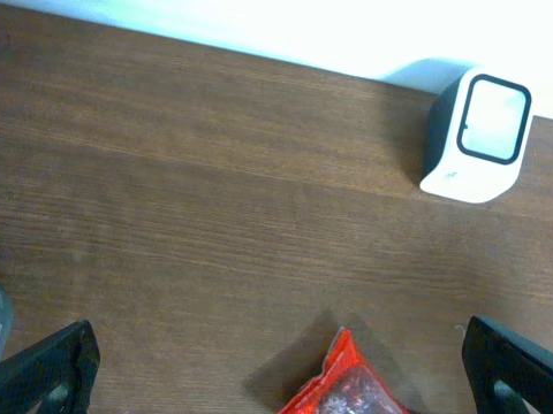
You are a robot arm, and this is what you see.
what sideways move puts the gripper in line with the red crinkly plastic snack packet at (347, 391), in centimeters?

Close to 5.6 centimeters to the right.

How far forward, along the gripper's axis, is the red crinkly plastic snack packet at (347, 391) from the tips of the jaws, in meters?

Estimated 0.153 meters.

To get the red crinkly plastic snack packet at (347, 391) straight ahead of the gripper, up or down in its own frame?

It's down.

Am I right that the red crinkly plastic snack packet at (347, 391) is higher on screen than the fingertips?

No.

